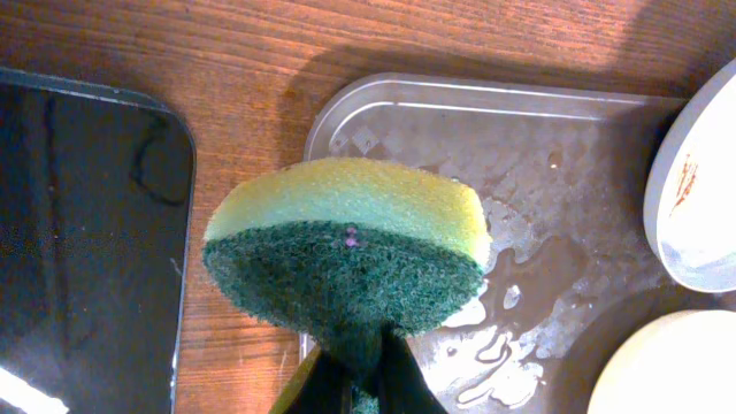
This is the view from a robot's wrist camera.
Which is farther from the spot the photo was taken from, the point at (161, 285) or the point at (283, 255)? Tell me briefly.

The more distant is the point at (161, 285).

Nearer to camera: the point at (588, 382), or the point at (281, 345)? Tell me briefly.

The point at (281, 345), it seems.

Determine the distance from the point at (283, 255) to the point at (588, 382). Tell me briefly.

approx 33.3 cm

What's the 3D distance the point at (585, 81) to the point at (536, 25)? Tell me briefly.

Just about 5.0 cm.

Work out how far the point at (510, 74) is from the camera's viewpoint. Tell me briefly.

I'd estimate 22.4 cm.

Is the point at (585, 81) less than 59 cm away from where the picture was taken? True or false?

true

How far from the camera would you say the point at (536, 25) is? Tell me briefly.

The point at (536, 25) sits about 22.1 cm away.

